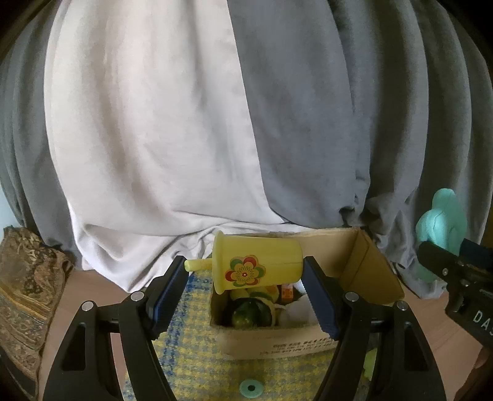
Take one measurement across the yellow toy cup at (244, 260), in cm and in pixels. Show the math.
Real span ≈ 3.3 cm
Edge pixels: (242, 289), (246, 236)
Span in the image = √((246 − 242)² + (289 − 236)²) = 53 px
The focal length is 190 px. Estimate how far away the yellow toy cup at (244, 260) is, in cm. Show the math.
Depth = focal length × real span ÷ span in the image = 190 × 3.3 ÷ 53 = 11.8 cm
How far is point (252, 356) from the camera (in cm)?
21.6
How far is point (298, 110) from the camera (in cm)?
26.0
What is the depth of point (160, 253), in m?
0.38
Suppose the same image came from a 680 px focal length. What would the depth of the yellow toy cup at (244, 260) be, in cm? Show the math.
Depth = focal length × real span ÷ span in the image = 680 × 3.3 ÷ 53 = 42.3 cm
